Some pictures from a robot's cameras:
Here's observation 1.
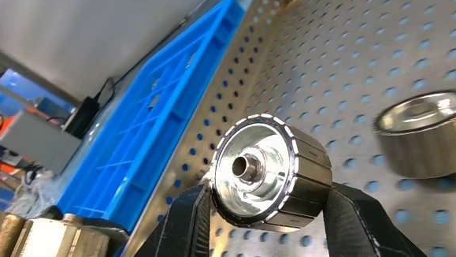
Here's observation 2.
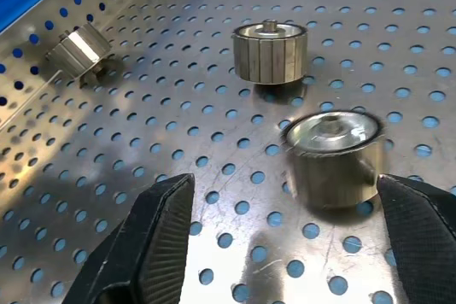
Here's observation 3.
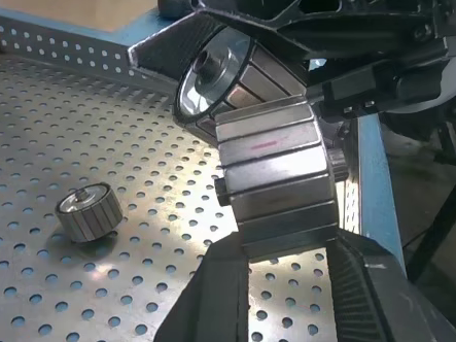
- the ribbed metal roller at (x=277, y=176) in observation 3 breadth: 27mm
